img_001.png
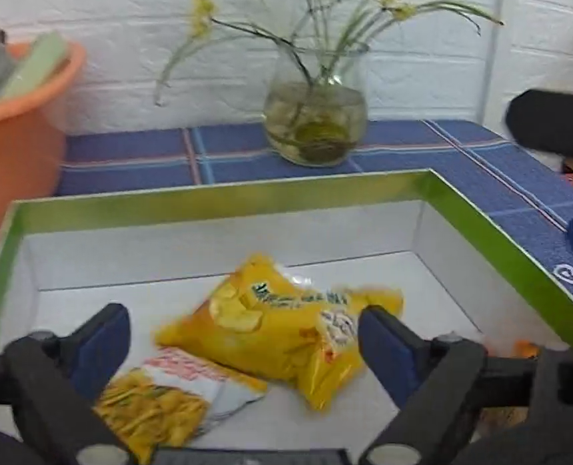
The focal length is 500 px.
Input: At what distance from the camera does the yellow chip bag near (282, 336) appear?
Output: Depth: 9.4 inches.
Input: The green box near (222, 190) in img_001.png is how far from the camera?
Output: 11.6 inches, roughly.
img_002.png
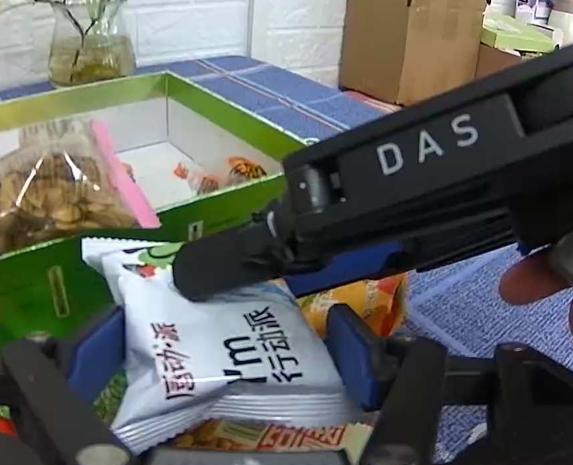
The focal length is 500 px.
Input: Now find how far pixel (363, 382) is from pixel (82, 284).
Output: Just about 6.0 inches.
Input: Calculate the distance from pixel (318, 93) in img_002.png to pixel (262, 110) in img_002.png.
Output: Looks like 3.9 inches.
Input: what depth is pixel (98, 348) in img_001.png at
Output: The camera is 4.8 inches from pixel (98, 348) in img_001.png.
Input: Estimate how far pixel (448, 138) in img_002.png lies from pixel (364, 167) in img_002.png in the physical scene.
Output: Straight line: 0.7 inches.
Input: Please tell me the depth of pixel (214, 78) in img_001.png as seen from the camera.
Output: Depth: 21.5 inches.
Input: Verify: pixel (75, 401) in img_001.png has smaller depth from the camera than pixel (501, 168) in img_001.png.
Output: Yes.
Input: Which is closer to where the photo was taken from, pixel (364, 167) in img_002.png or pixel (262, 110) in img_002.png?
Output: Closer: pixel (364, 167) in img_002.png
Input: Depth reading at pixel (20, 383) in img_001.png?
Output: Around 3.2 inches.
